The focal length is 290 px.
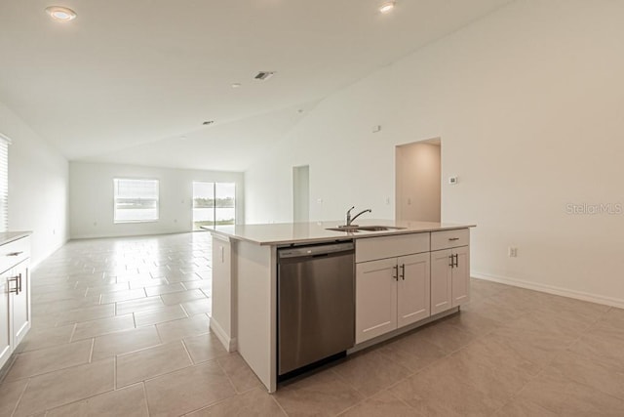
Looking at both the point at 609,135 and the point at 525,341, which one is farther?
the point at 609,135

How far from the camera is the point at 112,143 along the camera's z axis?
693cm

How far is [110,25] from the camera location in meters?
2.36

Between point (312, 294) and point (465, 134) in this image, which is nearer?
point (312, 294)

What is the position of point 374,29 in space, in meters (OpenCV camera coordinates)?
(0.80, -2.27, 3.74)

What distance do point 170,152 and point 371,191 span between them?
6642 mm

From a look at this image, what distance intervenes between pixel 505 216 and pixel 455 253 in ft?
5.63

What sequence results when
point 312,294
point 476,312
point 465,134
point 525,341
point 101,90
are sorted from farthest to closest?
point 465,134 > point 101,90 > point 476,312 > point 525,341 > point 312,294

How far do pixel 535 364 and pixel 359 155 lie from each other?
468cm

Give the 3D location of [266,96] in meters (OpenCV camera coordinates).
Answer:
(-0.81, -2.00, 5.25)

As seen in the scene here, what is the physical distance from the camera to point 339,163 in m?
6.64

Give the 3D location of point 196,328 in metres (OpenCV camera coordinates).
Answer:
(-1.01, 1.05, 2.59)

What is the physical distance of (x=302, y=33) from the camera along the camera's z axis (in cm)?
326

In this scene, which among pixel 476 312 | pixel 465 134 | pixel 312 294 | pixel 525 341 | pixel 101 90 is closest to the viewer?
pixel 312 294

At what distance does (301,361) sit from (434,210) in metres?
4.97

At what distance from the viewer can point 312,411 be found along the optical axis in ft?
5.08

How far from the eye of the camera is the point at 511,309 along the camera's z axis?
303cm

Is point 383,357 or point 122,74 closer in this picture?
point 383,357

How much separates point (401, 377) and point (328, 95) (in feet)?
20.4

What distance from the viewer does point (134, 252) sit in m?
6.47

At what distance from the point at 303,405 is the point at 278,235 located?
37.9 inches

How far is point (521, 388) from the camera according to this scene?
1734mm

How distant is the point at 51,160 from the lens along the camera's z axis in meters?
6.54
